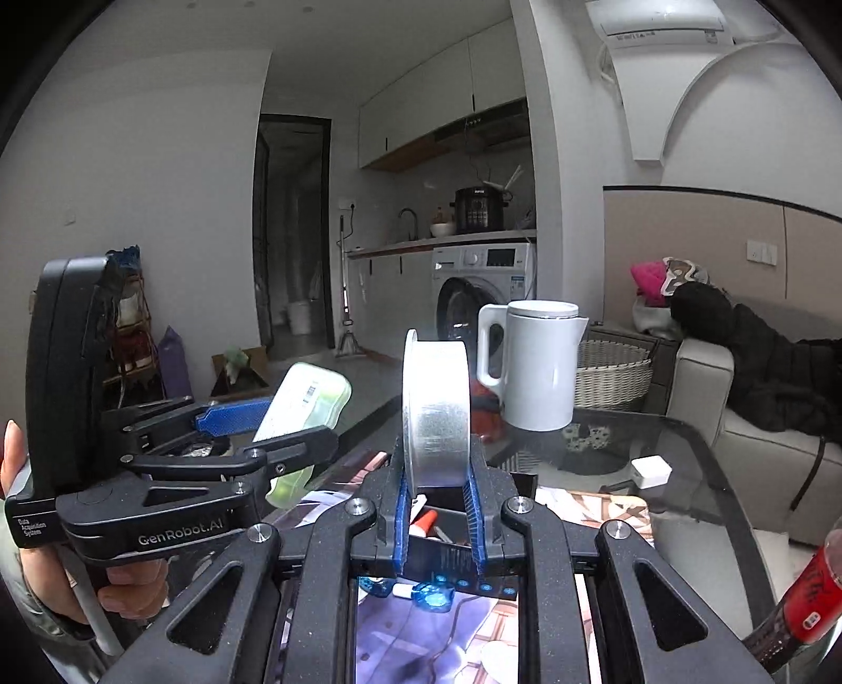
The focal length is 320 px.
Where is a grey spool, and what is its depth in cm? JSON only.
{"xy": [437, 395], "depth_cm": 9.6}
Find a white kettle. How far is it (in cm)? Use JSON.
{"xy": [542, 331], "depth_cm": 50.9}
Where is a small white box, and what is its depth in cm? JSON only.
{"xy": [650, 471], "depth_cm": 36.3}
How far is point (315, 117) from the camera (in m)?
1.976
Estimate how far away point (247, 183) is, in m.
1.380
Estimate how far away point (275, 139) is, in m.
2.153
